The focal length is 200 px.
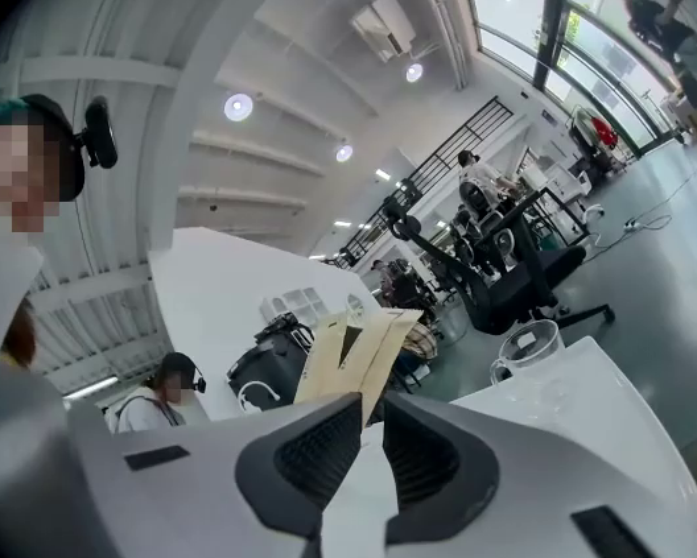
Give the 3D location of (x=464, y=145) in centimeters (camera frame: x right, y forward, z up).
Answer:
(302.0, 437.5, 370.2)

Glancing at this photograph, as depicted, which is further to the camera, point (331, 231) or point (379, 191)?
point (331, 231)

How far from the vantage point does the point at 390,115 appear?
5.126 m

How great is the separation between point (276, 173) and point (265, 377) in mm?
6147

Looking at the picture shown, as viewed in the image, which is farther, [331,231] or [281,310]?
[331,231]

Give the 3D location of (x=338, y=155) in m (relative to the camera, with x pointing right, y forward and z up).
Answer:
(-0.318, 4.988, 3.351)

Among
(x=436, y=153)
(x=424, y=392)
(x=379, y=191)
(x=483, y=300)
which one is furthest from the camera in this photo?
(x=379, y=191)

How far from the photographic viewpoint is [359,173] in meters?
6.220

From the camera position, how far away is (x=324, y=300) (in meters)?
3.695

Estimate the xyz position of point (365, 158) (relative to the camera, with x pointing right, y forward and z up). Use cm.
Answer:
(46.6, 596.7, 389.4)

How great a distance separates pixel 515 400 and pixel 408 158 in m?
6.760

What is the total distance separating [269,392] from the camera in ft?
3.612

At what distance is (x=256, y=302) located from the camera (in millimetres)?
2739

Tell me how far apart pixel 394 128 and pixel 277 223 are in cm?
507.8

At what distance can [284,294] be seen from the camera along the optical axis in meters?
3.079

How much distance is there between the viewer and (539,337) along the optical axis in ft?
0.610

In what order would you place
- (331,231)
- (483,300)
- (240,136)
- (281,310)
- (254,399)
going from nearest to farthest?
(483,300) < (254,399) < (281,310) < (240,136) < (331,231)

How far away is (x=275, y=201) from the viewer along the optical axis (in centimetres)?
622.4

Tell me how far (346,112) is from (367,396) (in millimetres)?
6771

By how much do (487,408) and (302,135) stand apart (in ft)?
21.816

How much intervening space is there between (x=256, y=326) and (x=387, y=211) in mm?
2218

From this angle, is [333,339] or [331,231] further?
[331,231]

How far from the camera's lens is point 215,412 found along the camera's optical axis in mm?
1157
